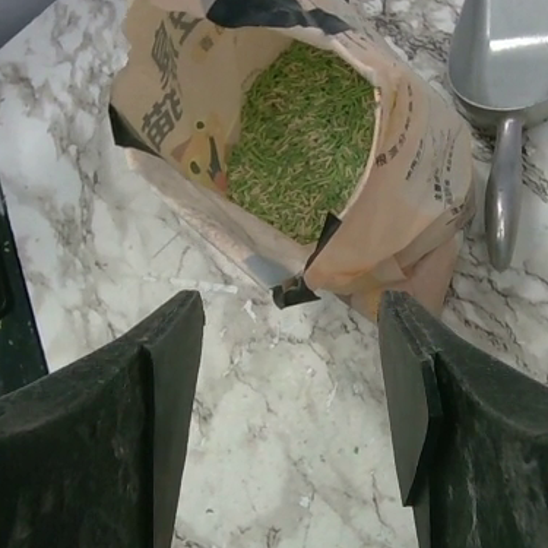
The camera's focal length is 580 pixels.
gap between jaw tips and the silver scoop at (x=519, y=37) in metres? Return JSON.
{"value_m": 0.322}
